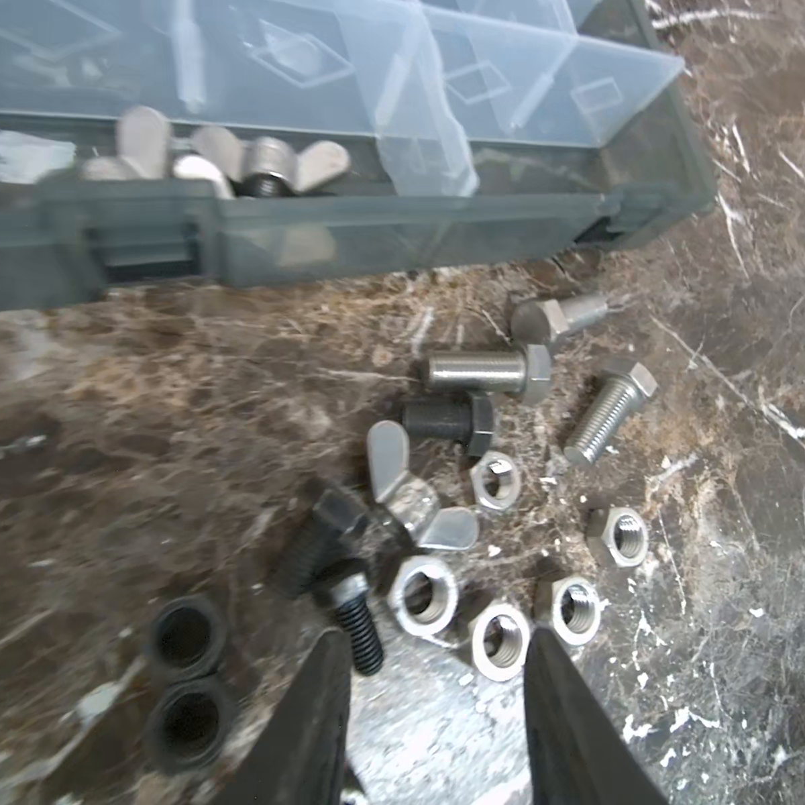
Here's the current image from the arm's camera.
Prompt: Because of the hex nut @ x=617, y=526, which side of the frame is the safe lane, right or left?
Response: Left.

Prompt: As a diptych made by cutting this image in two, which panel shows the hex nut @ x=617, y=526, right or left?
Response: Right.

